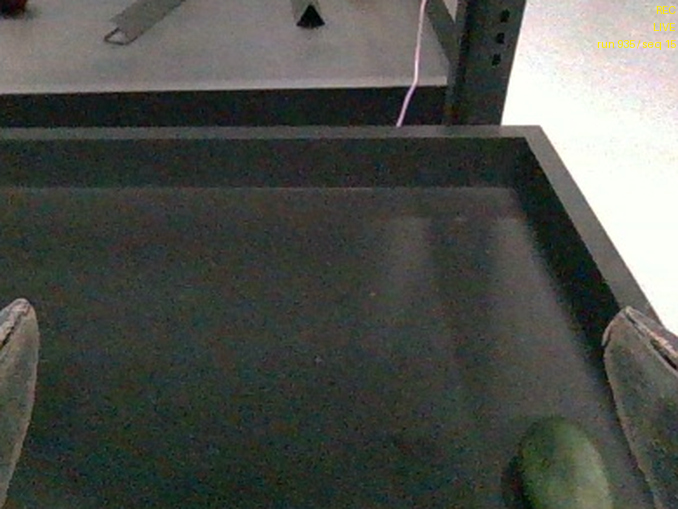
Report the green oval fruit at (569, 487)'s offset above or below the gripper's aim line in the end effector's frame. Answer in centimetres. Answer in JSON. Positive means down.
{"down_cm": 33.4}
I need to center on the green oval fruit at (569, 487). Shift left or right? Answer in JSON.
{"result": "right"}
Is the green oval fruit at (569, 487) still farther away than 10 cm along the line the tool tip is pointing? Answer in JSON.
{"result": true}
